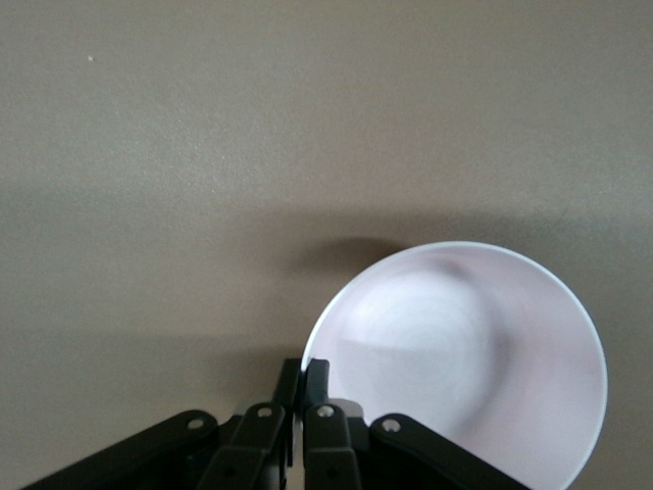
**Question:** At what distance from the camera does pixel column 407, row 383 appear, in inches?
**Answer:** Around 7.8 in.

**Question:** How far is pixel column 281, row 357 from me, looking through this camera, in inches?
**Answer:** Around 7.5 in.

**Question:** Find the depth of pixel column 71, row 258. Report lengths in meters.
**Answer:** Around 0.181 m.

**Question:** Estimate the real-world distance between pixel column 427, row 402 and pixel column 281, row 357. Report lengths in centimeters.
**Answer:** Around 7.8 cm.

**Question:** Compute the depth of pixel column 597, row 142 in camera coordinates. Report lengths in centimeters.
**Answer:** Around 18.3 cm.

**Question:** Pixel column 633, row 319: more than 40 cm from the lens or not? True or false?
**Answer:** False.

